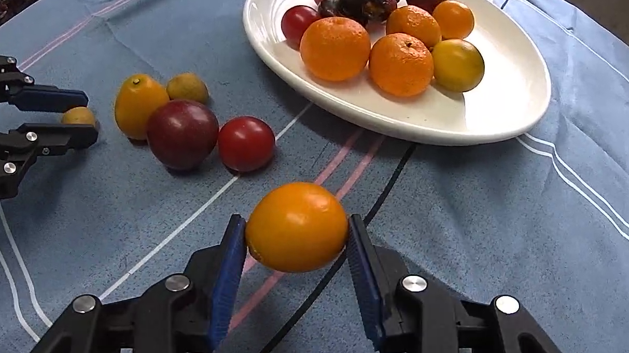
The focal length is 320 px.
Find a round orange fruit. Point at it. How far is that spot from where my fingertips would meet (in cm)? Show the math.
Where the fingertips would meet: at (299, 230), depth ~ 12.9 cm
Round orange fruit: at (297, 228), depth ~ 10.8 cm
Ahead = object depth - fingertip depth = 10.8 - 12.9 = -2.1 cm
Right of the fingertips ~ -0.1 cm
Down from the fingertips ~ -0.7 cm
Distance = sqrt(ahead**2 + right**2 + down**2) = sqrt((-2.1)**2 + (-0.1)**2 + (-0.7)**2) = 2.2 cm
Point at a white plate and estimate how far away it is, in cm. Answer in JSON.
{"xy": [518, 100], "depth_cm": 19.7}
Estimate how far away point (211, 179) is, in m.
0.172
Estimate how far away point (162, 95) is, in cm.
17.4
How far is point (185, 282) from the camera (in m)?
0.074
